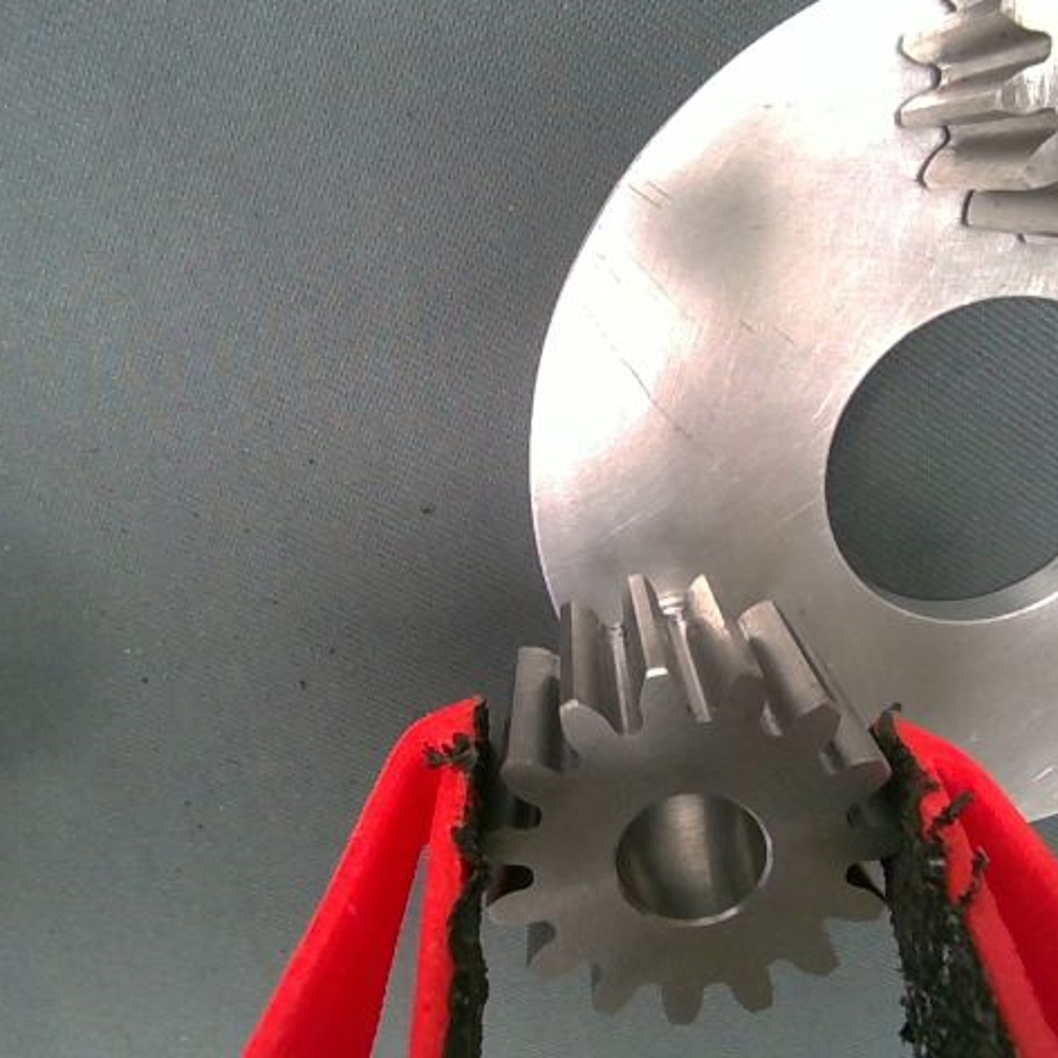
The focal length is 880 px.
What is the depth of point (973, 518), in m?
0.14
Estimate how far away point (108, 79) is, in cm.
11.1
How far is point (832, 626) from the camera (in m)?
0.14
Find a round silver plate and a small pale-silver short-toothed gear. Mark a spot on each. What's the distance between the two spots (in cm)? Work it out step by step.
Round silver plate: at (769, 249), depth ≈ 11.6 cm
Small pale-silver short-toothed gear: at (691, 772), depth ≈ 8.2 cm
Difference across the image ≈ 6.2 cm
Depth difference = 11.6 - 8.2 = 3.4 cm
Straight-line distance = sqrt(difference across the image^2 + depth difference^2) = sqrt(6.2^2 + 3.4^2) = 7.1 cm
